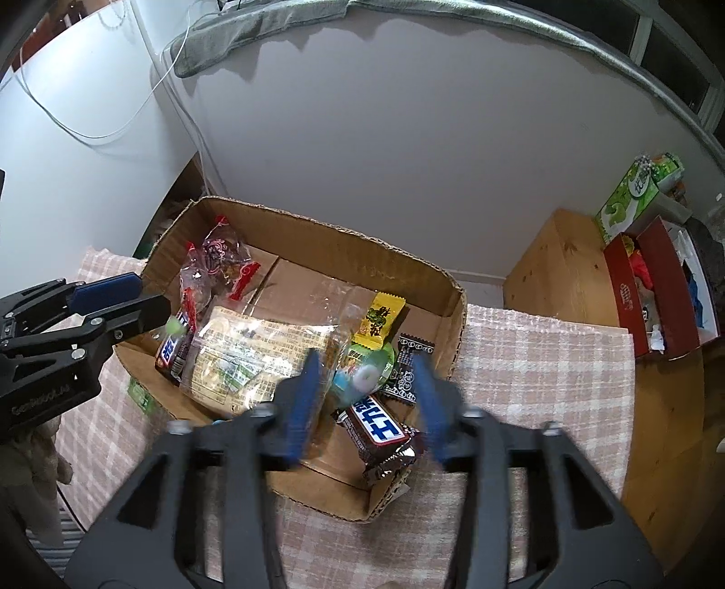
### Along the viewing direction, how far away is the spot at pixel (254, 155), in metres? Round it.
Depth: 0.62 m.

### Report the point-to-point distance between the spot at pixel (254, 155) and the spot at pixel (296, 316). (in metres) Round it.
They're about 0.57 m apart.

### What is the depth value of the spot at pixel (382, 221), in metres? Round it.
Around 0.79 m.

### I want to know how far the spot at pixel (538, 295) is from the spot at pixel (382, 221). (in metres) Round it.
Approximately 0.49 m.

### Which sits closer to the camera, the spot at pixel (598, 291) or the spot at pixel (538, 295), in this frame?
That would be the spot at pixel (598, 291).

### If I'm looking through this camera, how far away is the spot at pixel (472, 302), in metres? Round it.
0.95 m, roughly.

